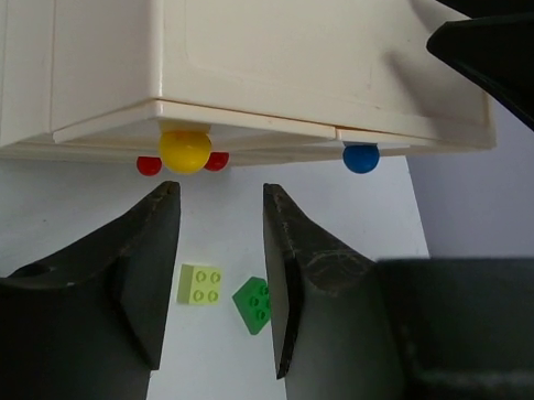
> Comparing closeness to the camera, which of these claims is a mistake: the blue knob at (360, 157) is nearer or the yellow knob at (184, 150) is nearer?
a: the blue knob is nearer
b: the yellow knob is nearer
a: the blue knob is nearer
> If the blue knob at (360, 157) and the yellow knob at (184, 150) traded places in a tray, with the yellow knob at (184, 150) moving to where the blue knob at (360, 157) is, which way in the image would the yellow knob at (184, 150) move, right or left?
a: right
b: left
a: right
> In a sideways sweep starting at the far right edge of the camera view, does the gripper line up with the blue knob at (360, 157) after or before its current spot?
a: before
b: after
a: before
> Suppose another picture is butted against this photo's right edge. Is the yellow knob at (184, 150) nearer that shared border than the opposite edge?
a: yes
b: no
b: no
